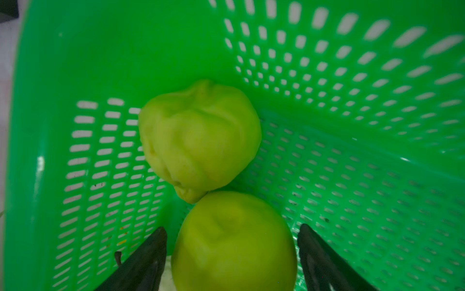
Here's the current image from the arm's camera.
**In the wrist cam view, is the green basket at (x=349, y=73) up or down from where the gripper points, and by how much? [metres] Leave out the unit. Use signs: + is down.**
-0.082

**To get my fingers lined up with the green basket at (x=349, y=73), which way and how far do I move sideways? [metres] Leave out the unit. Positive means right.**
0.047

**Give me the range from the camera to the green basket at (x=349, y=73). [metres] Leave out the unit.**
0.065

